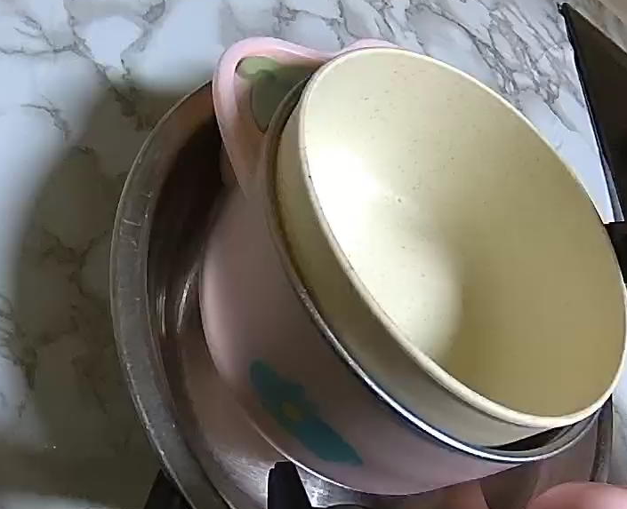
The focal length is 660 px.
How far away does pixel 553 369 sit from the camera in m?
0.174

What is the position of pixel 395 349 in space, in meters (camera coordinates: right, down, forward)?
(0.016, 0.018, 0.125)

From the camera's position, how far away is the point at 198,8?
0.974 feet

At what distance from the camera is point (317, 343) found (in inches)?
5.31

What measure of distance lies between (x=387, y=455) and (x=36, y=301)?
4.71 inches

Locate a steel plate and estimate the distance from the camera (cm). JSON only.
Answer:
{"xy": [137, 301], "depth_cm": 14.7}

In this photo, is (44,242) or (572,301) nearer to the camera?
(572,301)

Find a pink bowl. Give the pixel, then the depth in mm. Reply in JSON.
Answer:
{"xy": [279, 354], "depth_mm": 142}

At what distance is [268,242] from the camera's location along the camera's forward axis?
0.462 ft

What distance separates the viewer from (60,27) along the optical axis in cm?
24.9

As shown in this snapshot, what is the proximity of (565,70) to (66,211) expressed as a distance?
42.4 cm

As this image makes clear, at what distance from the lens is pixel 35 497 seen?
167mm

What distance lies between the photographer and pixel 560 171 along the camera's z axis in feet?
0.646

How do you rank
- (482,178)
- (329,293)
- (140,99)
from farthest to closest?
(140,99) → (482,178) → (329,293)

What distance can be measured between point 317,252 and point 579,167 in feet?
1.158

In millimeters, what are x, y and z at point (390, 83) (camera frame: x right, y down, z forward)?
(22, -47, 180)

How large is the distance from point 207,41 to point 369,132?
0.455ft

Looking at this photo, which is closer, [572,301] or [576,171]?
[572,301]

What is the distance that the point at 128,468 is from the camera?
0.610 feet
